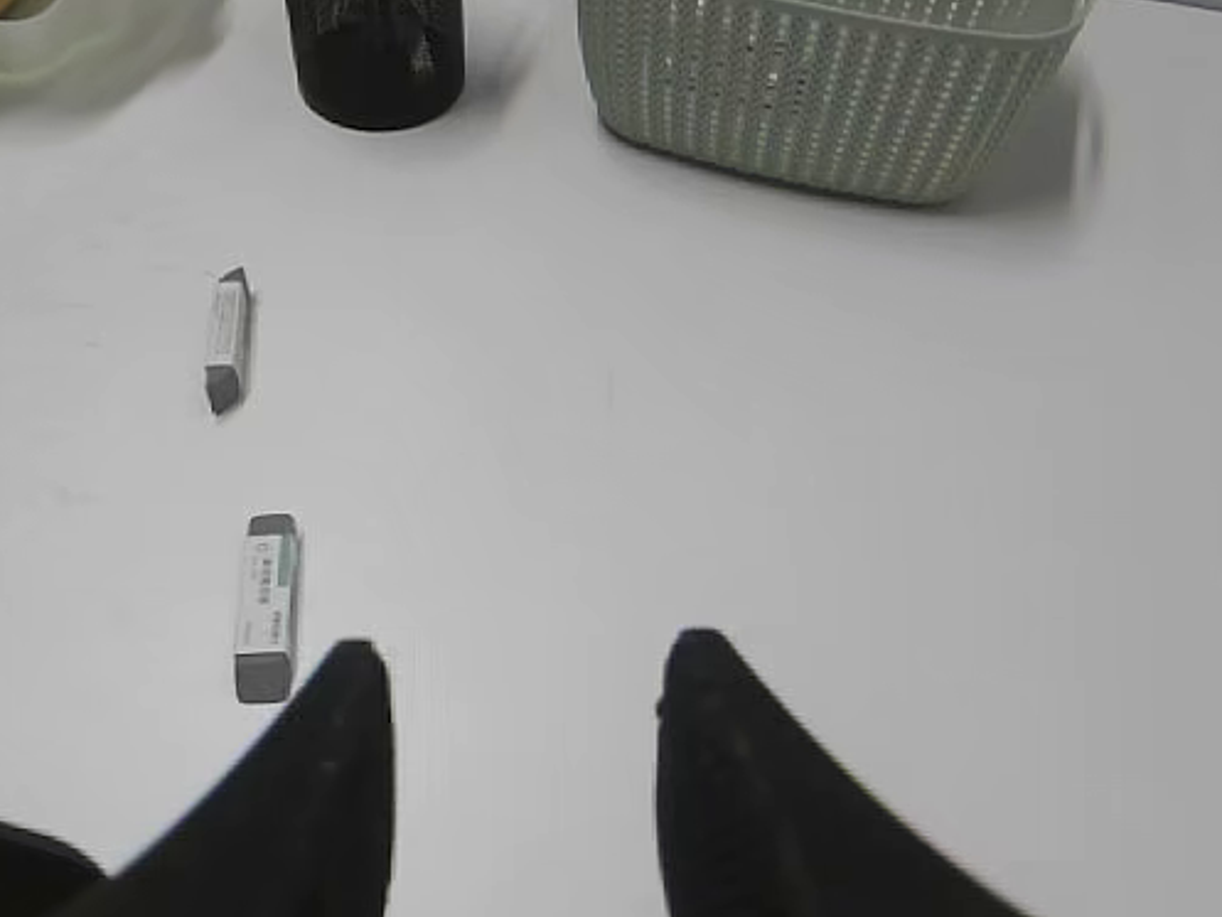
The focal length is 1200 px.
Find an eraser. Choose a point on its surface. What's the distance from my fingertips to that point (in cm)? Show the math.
Where the fingertips would meet: pixel (532, 734), depth ≈ 12.1 cm
Eraser: pixel (264, 608), depth ≈ 36.1 cm
Forward = object depth - fingertip depth = 36.1 - 12.1 = 24.0 cm
Right of the fingertips ≈ -8.2 cm
Down from the fingertips ≈ 1.3 cm
Total distance = √(forward² + right² + down²) = √(24.0² + (-8.2)² + 1.3²) = 25.4 cm
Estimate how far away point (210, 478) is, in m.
0.402
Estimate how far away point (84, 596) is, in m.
0.374
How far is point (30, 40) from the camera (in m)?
0.517
